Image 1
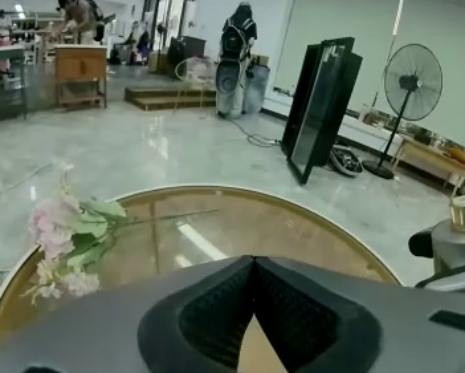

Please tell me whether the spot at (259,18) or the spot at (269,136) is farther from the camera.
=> The spot at (259,18), it's more distant.
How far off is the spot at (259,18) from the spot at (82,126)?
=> Straight line: 2.98 m.
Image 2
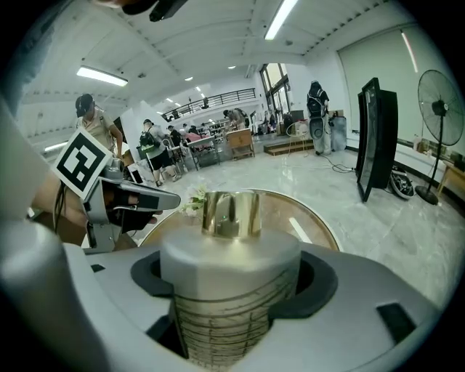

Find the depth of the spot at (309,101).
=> Looks like 1.43 m.
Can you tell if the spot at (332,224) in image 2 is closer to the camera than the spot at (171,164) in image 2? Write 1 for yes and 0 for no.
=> 1
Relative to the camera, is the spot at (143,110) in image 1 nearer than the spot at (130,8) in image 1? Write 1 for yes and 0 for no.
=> 1
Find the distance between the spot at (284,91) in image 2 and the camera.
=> Estimated at 3.41 m.
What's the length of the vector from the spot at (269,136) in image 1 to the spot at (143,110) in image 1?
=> Straight line: 1.52 m.
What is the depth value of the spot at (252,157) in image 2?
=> 2.56 m or so.
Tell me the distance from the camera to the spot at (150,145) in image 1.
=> 1.50 m.
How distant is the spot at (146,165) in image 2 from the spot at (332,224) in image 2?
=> Roughly 3.93 m in a straight line.
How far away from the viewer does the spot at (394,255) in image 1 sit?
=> 0.88 m.
